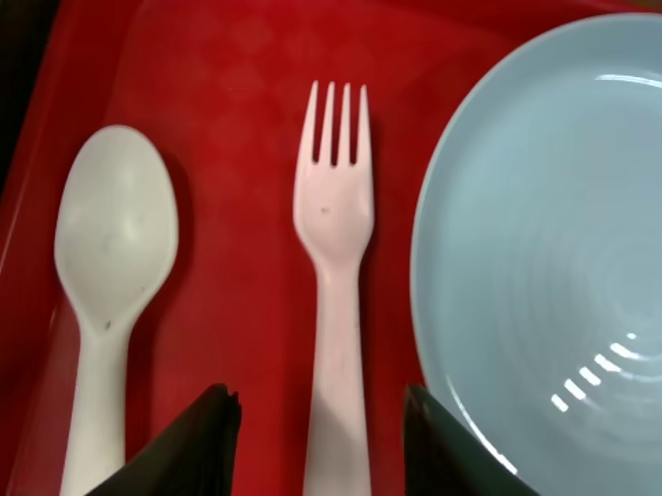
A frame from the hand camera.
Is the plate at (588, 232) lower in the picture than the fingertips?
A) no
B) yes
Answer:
A
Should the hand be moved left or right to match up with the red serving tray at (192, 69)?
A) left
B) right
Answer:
A
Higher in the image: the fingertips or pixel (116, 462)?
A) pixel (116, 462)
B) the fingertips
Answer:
B
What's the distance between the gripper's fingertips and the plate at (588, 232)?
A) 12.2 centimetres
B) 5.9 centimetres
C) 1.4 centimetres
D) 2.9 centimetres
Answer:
A
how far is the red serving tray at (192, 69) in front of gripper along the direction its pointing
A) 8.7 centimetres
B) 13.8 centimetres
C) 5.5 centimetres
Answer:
A
